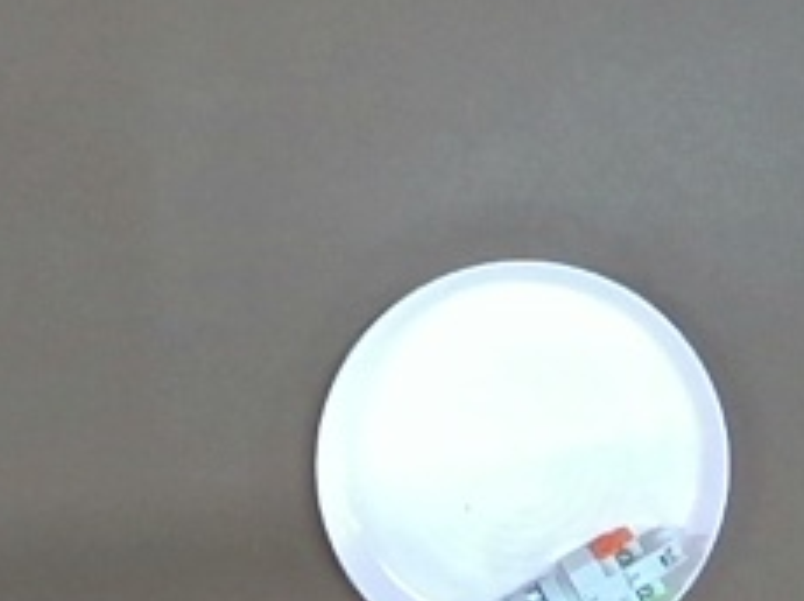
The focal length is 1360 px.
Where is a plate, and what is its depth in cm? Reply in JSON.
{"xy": [522, 410], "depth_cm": 61.9}
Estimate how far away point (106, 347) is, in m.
0.63
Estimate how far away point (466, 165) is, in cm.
62.0
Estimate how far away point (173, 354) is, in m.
0.63
